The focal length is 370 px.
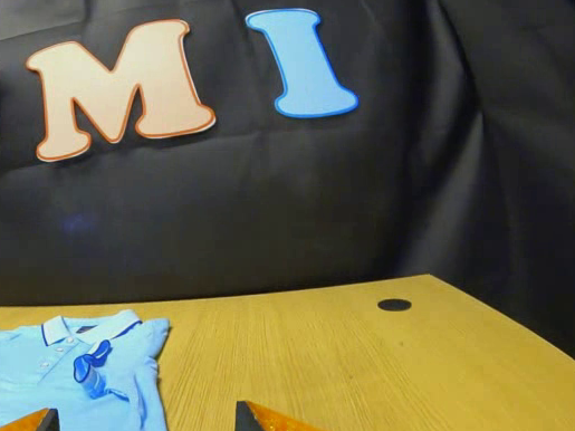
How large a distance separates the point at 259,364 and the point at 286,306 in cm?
20.4

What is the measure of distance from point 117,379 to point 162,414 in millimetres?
90

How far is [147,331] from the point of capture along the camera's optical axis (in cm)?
44.0

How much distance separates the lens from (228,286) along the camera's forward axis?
0.658 m

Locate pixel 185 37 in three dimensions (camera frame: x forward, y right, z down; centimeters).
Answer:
(62.9, -16.3, -41.6)

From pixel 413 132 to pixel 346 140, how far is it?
0.541 ft

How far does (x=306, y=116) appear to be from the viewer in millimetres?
661

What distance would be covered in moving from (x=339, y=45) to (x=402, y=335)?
0.613m

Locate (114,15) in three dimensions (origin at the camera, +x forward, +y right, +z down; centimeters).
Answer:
(60.5, -31.1, -51.6)

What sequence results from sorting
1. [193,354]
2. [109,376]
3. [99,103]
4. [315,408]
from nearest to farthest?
[315,408] → [109,376] → [193,354] → [99,103]

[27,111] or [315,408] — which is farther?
[27,111]

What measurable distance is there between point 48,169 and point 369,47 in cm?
72.9

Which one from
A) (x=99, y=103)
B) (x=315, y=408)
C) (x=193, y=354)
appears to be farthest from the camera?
(x=99, y=103)

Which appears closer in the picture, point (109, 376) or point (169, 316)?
point (109, 376)

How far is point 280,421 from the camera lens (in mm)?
120

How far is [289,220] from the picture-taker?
66.4cm

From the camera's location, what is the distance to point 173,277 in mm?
639

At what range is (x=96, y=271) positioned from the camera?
1.996ft

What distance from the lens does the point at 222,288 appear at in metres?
0.656

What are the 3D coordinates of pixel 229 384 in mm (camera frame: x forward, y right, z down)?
(316, -46, 188)

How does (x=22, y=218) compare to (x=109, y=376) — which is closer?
(x=109, y=376)

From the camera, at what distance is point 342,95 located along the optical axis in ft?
2.209

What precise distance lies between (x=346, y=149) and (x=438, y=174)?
22.6cm
